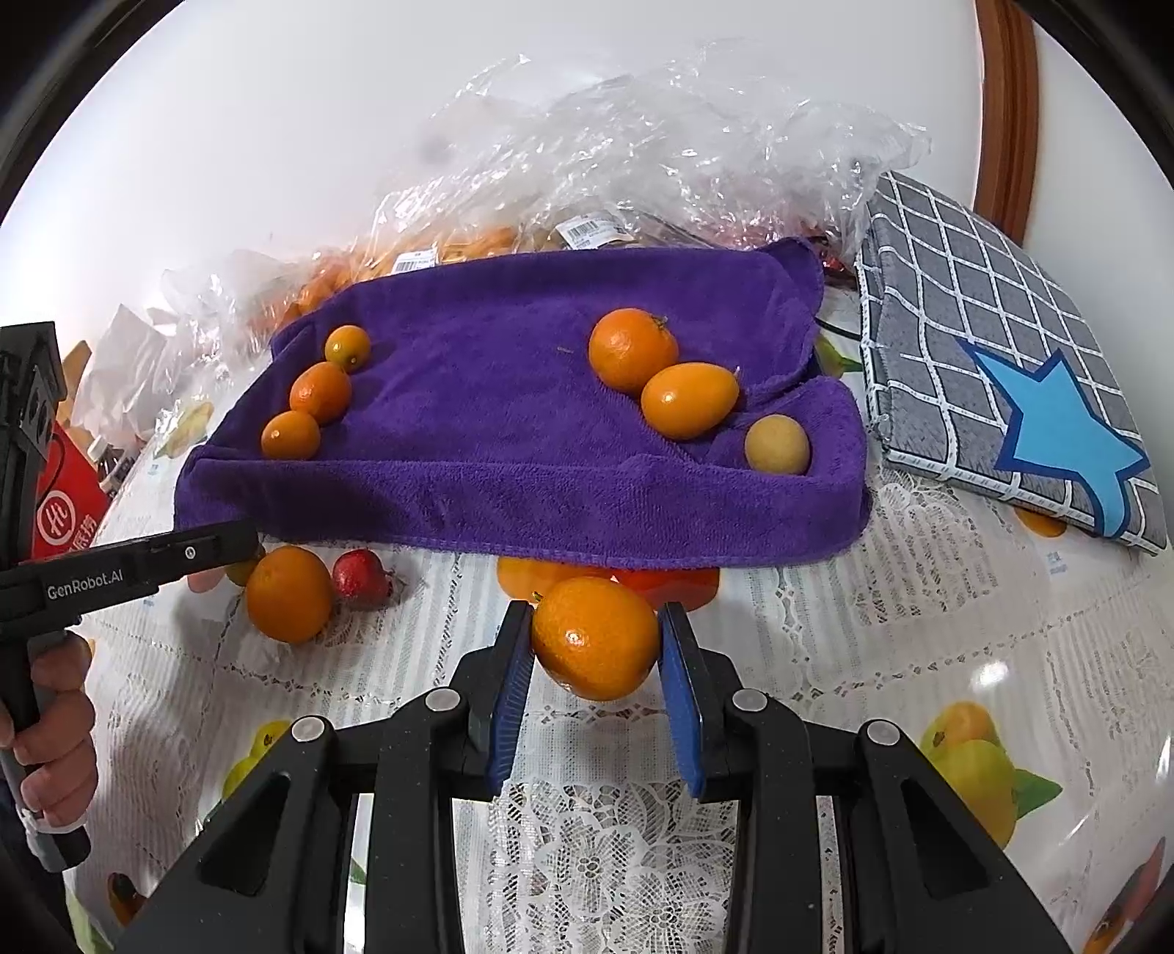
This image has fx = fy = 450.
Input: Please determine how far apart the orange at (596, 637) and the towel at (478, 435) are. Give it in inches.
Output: 5.5
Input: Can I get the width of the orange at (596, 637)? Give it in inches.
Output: 1.3
